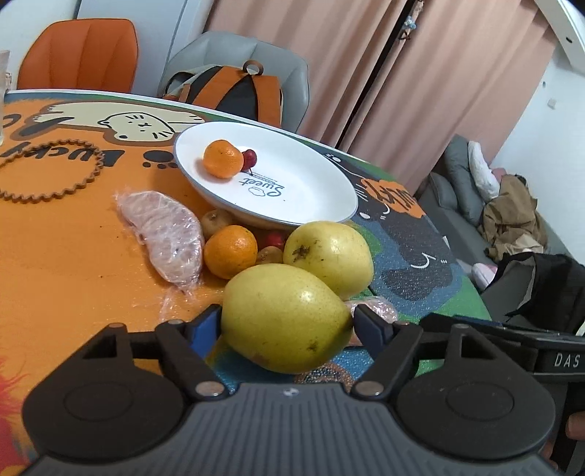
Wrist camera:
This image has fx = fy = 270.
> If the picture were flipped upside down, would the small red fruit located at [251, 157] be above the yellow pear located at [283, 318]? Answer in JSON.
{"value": "no"}
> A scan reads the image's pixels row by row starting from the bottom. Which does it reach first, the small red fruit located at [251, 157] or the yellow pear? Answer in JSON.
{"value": "the yellow pear"}
